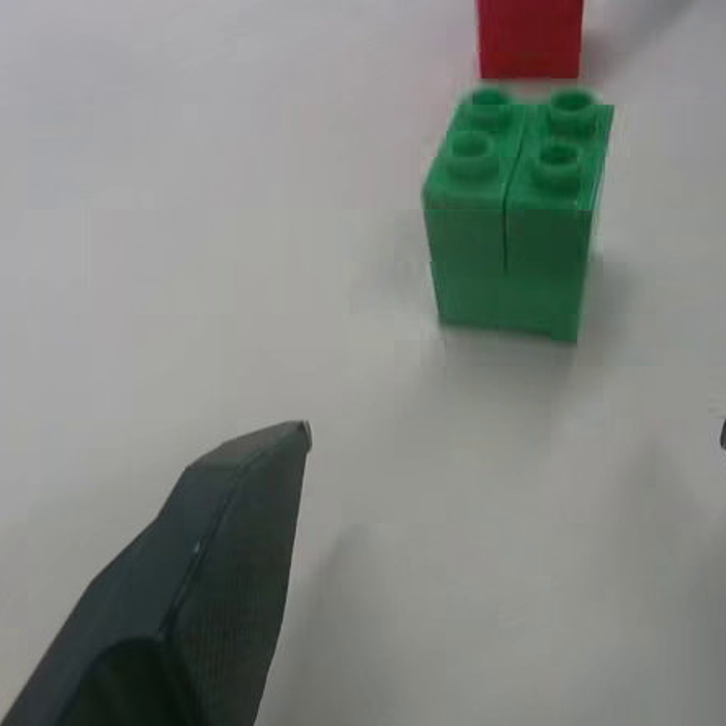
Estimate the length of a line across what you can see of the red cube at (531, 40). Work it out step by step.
Physical size ≈ 3.0 cm
Edge pixels: (478, 40), (581, 40)
Apparent size = 581 - 478 = 103 px
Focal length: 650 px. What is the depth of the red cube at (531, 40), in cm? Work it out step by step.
Distance = focal length * physical size / apparent size = 650 * 3.0 / 103 = 18.9 cm
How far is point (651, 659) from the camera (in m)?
0.097
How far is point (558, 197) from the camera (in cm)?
11.5
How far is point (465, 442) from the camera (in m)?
0.127
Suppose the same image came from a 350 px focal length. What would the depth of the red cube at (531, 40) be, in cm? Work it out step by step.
Distance = focal length * physical size / apparent size = 350 * 3.0 / 103 = 10.2 cm
